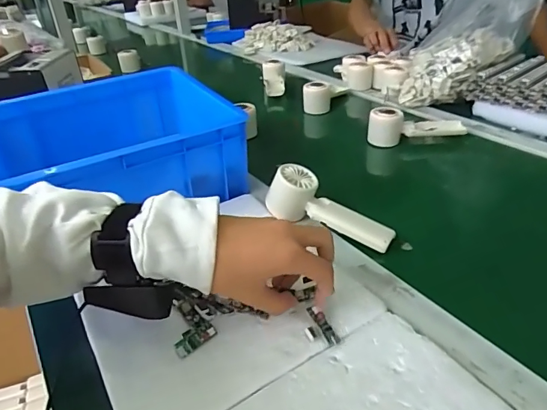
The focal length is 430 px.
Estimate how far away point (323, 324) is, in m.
0.377
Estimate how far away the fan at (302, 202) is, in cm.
53.6
